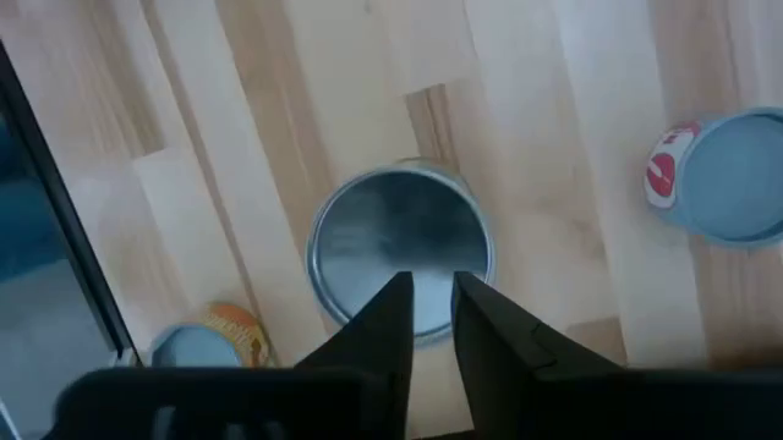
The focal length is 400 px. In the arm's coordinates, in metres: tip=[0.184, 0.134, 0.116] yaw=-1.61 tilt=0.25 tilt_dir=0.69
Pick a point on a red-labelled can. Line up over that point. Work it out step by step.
Red-labelled can: pixel (728, 171)
Where the gripper would land: (450, 215)
Gap right in the picture ≈ 0.133 m
Gap up in the picture ≈ 0.028 m
Picture right, in the arm's axes = (cos(yaw), sin(yaw)) = (cos(-1.61), sin(-1.61)) = (-0.039, -0.999)
Picture up, in the arm's axes = (-sin(yaw), cos(yaw)) = (0.999, -0.039)
Move = gap right × picture right + gap up × picture up = 0.133 × (-0.039, -0.999) + 0.028 × (0.999, -0.039) = (0.023, -0.134) m
New position = tip + move = (0.184, 0.134) + (0.023, -0.134) = (0.207, 0.000) m
Distance to move = √(0.023² + (-0.134)²) = 0.136 m
Lined up to begin with (within 0.02 m)? 0.136 ≥ 0.02, so no
